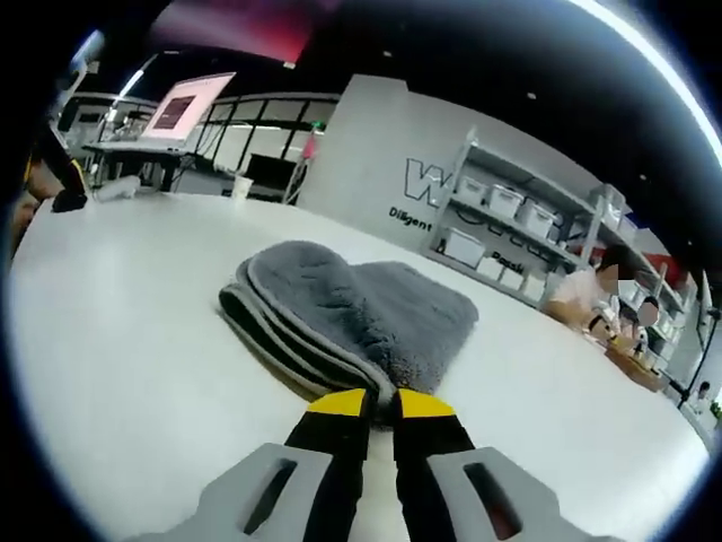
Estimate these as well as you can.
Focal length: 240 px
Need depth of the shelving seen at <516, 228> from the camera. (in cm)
186

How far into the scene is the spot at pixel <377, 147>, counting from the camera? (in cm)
258

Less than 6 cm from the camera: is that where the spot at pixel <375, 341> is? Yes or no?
no

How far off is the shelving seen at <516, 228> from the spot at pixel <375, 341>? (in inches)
86

